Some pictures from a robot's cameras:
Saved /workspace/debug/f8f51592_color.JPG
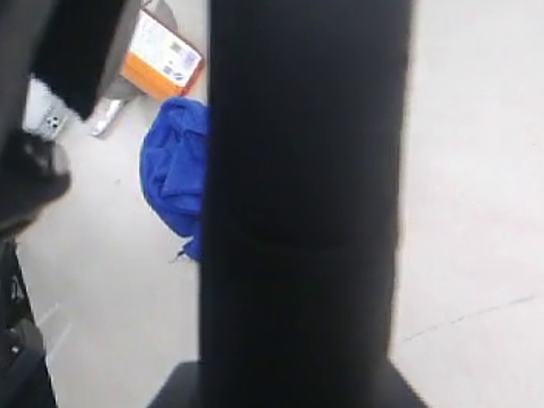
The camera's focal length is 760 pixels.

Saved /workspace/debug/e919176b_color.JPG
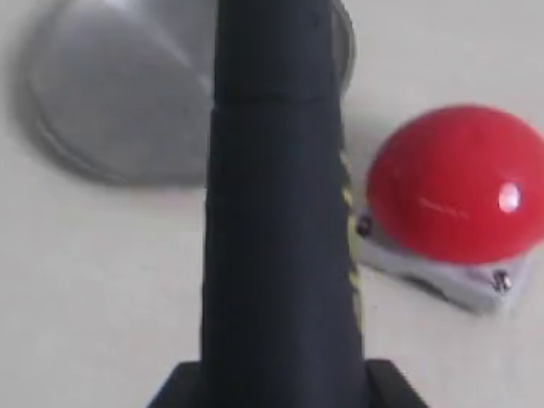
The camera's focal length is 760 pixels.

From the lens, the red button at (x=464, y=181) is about 34.1 cm away.
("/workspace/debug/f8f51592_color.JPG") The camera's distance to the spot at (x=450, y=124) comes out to 53.8 cm.
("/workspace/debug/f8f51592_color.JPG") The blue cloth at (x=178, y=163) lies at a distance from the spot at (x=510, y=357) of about 44.9 cm.
